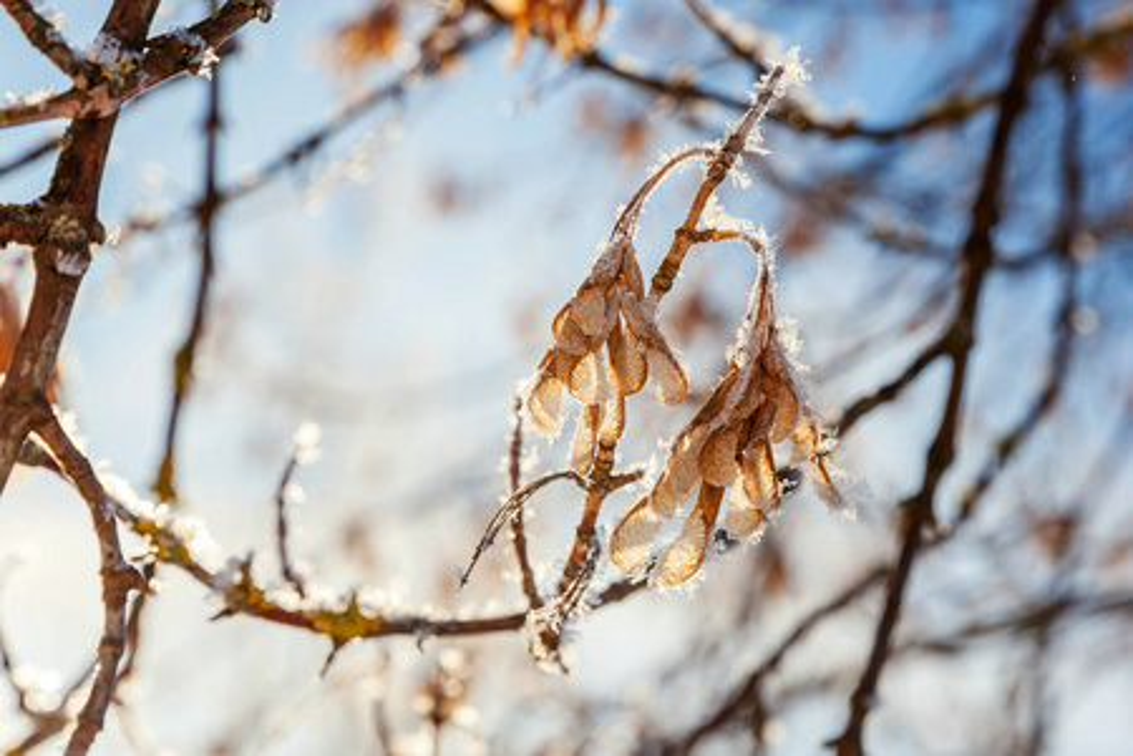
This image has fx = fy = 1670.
Relative to the camera, the dried brown seed pod seen at x=691, y=540 sits at a depth of 354 millimeters.
The distance between the lens and the spot at x=167, y=538 is 404 millimeters.
Along the camera's viewing axis, the spot at x=761, y=351 is 355 millimeters out.
The estimated depth of the spot at x=600, y=278 from the camera is 346 millimeters.
In this image, the depth of the spot at x=582, y=313 is roughly 345 millimeters.
The direct distance between the dried brown seed pod seen at x=691, y=540 and the spot at x=167, y=538 works out to 133 millimeters.
